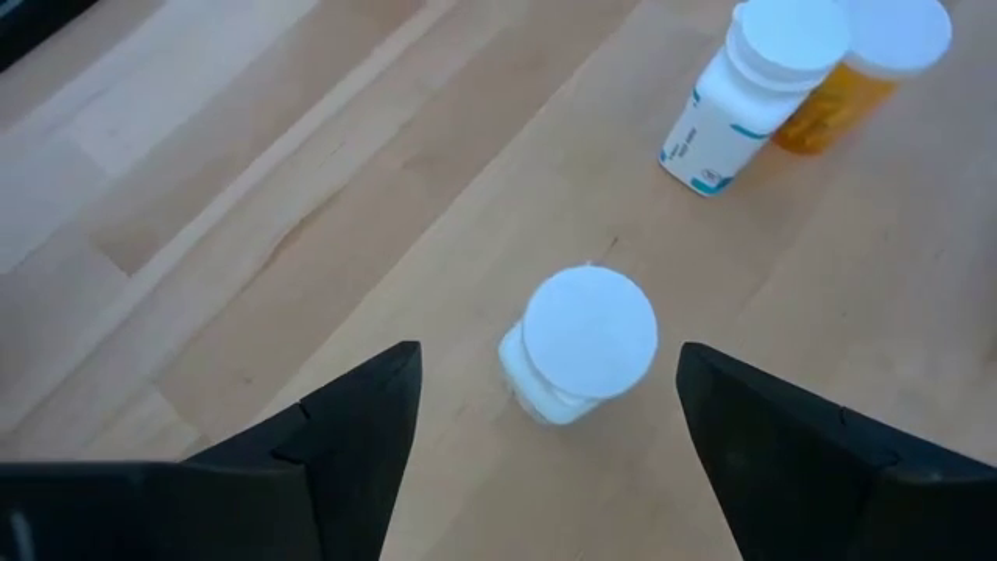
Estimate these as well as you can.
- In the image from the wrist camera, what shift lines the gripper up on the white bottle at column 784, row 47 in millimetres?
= 88 to the right / 74 up
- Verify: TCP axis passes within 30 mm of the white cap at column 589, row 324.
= Yep
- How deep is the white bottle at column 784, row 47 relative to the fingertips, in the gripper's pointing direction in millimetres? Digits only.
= 97
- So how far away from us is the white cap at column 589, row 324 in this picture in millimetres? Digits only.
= 146
